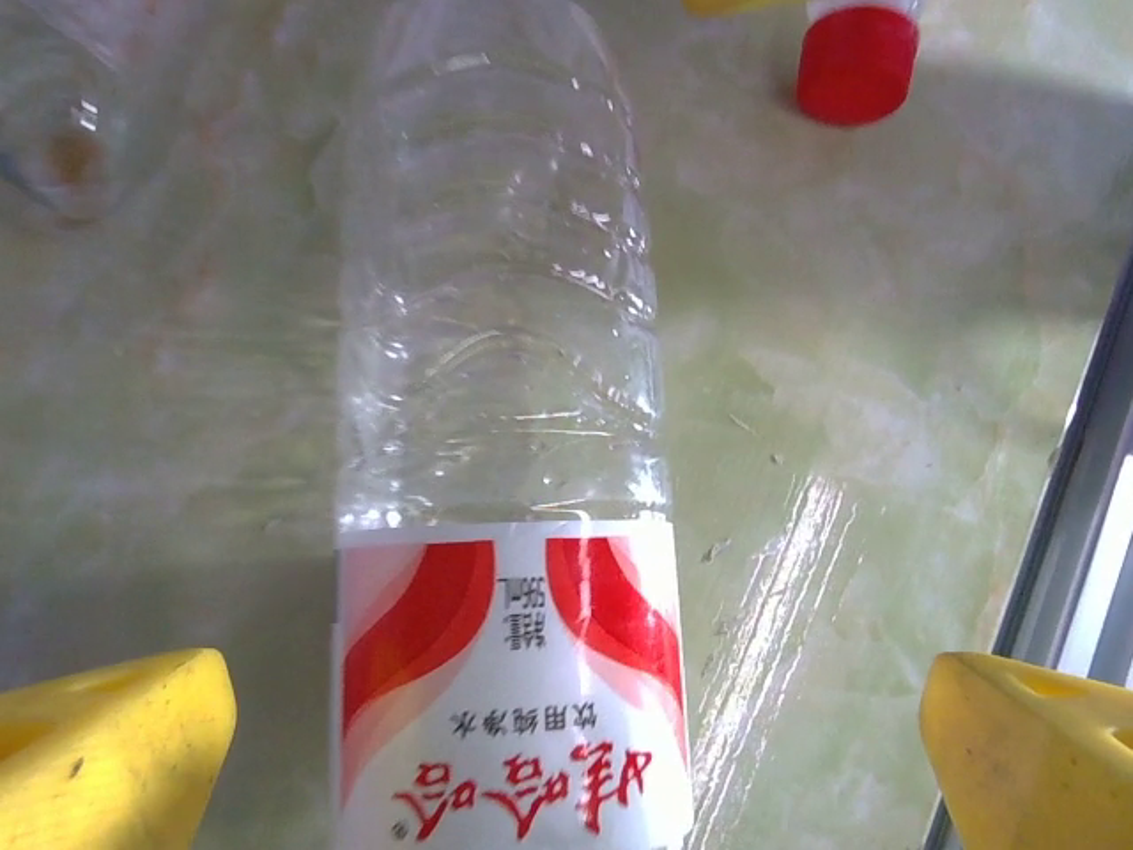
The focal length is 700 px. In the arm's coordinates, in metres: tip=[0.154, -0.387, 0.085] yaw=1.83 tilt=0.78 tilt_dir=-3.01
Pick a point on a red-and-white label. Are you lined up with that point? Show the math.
Red-and-white label: at (508, 686)
Going straight down, the gripper lands at: (568, 640)
Gap right in the picture ~ -0.009 m
Gap up in the picture ~ -0.006 m
Picture right, in the arm's axes = (cos(yaw), sin(yaw)) = (cos(1.83), sin(1.83)) = (-0.256, 0.967)
Picture up, in the arm's axes = (-sin(yaw), cos(yaw)) = (-0.967, -0.256)
Move = gap right * picture right + gap up * picture up = -0.009 * (-0.256, 0.967) + (-0.006) * (-0.967, -0.256) = (0.008, -0.007) m
New position = tip + move = (0.154, -0.387) + (0.008, -0.007) = (0.162, -0.394) m
Distance to move = sqrt(0.008**2 + (-0.007)**2) = 0.011 m
Lined up (within 0.02 m)? 0.011 < 0.02, so yes
